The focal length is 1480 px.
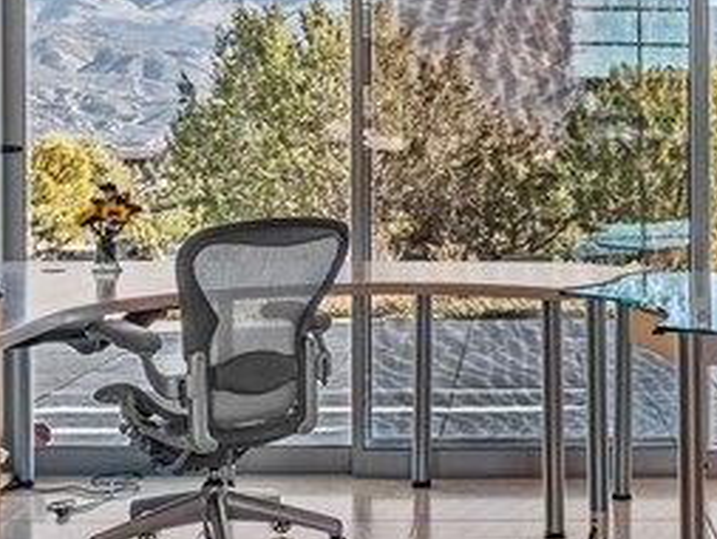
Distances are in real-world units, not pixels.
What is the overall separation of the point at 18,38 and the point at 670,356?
2.81 meters

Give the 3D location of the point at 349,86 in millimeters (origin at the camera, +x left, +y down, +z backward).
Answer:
(29, -657, -5342)

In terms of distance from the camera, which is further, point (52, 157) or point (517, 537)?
point (52, 157)

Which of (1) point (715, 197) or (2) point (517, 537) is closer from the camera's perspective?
(2) point (517, 537)

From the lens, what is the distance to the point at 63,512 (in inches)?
194

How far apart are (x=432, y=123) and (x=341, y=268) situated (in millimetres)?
1066

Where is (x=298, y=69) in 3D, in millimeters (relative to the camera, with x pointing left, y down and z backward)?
(212, -720, -5375)

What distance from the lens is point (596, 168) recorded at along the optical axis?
208 inches

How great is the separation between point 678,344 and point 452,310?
71.3 inches

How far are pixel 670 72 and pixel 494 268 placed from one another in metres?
1.03

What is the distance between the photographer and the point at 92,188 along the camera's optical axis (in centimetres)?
550

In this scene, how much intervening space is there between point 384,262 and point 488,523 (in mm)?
1007

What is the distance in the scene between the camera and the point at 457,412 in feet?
17.5

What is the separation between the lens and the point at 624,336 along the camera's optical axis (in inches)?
175

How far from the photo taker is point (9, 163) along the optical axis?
5.46 m

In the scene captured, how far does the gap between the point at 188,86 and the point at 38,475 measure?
1.48 meters

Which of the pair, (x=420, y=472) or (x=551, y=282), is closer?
(x=551, y=282)

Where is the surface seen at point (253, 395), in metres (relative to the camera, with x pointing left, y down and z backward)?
(0.28, 0.34, -4.11)

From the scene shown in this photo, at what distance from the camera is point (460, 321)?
17.4ft

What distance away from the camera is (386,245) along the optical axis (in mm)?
5385

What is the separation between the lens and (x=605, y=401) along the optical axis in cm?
452
